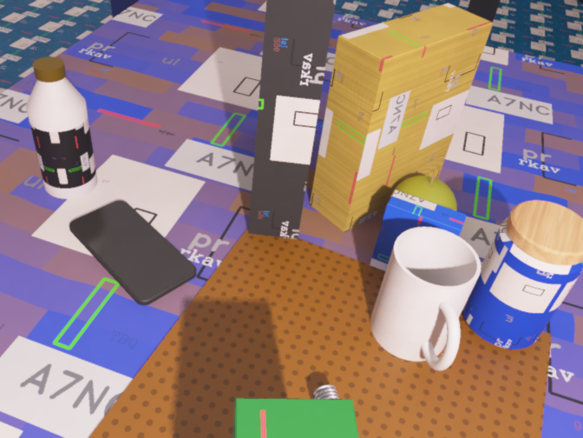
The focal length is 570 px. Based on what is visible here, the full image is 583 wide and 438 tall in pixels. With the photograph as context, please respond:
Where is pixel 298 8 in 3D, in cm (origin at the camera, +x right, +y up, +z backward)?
(0.5, 17.0, -45.8)

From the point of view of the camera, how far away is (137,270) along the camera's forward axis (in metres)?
0.562

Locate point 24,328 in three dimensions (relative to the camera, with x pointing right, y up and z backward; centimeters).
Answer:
(-24.3, -10.0, -50.6)

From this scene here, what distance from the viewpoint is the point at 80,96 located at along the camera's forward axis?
59.3cm

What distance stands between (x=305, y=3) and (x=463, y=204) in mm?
362

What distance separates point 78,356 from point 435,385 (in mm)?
317

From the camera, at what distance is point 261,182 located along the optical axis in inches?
22.78

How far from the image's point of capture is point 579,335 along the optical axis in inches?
22.62

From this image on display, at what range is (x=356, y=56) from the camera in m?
0.532

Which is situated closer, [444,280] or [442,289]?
[442,289]

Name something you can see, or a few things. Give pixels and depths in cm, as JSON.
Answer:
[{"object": "box", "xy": [393, 108], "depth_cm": 56.5}, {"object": "phone", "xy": [133, 252], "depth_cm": 58.0}, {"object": "mug", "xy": [422, 303], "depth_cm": 47.5}, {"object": "jar", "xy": [527, 273], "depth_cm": 48.1}]

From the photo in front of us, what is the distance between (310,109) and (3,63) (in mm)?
2399

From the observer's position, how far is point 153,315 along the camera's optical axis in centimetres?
53.4

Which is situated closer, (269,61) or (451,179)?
(269,61)

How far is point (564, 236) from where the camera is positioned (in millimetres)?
477

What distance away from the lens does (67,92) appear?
0.575m

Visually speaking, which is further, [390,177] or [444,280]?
[390,177]

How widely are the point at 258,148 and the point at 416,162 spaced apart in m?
0.215
